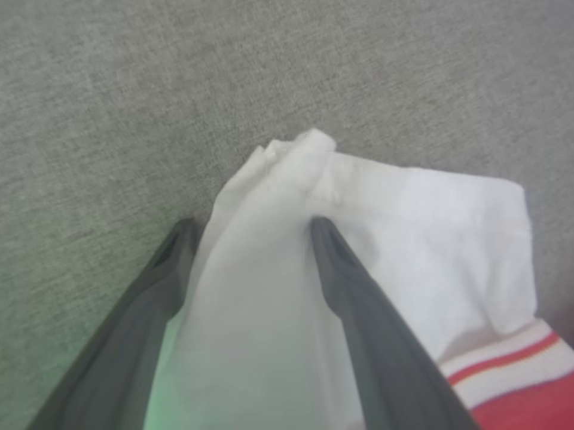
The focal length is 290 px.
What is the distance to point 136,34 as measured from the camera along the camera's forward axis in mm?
85

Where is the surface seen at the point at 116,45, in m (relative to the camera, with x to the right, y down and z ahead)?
(-0.052, -0.053, 0.084)

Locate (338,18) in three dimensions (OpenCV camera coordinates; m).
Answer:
(0.018, -0.069, 0.100)

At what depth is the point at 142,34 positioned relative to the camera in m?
0.086

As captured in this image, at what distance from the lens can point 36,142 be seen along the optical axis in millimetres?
80

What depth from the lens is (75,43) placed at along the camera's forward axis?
0.266ft

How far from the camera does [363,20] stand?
10.2 centimetres

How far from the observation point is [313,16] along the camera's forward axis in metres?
0.098

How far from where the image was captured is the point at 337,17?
3.93 inches

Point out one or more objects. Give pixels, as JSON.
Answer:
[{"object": "bunched white sleeve", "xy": [423, 239]}]

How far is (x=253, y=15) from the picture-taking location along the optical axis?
9.2 cm
